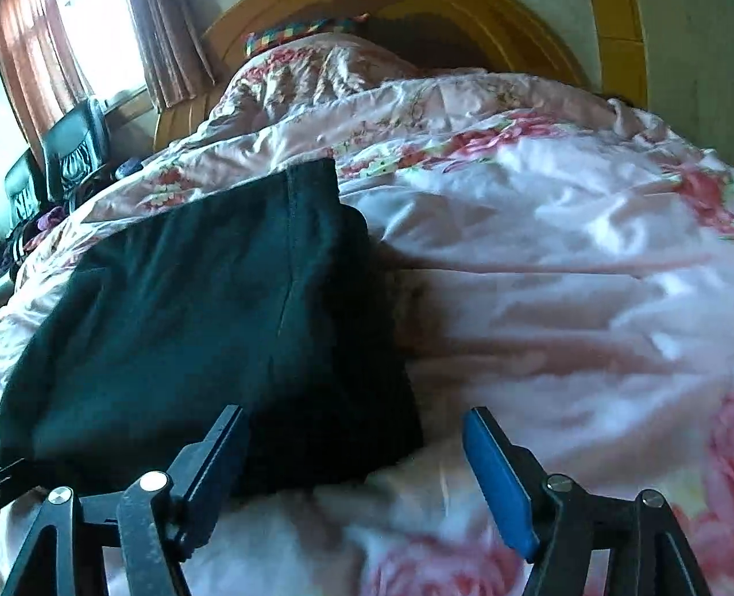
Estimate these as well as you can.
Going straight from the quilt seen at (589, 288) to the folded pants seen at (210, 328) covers 8.0 in.
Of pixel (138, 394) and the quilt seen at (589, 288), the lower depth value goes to pixel (138, 394).
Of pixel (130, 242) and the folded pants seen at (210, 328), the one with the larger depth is pixel (130, 242).
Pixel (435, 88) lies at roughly 19.1 in from the camera.
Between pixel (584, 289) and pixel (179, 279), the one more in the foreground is pixel (584, 289).
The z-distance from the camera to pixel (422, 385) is 6.5 in.
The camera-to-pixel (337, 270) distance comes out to 6.4 in.
